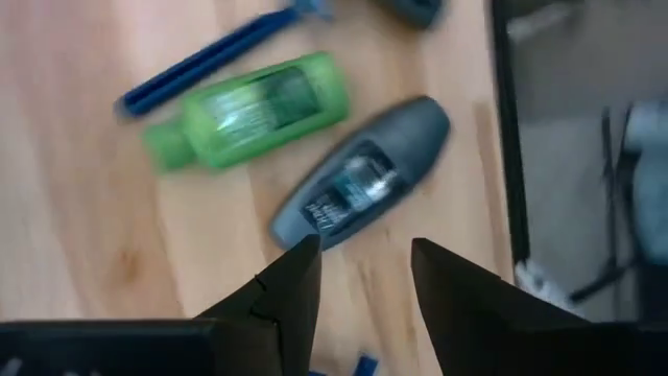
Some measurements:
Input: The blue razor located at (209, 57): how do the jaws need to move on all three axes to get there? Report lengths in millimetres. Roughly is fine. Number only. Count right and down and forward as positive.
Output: -74, -61, 84
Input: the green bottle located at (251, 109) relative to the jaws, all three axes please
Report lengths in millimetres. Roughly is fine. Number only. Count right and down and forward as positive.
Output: -50, -38, 63
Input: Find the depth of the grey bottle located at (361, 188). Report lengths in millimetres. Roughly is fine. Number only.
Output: 171
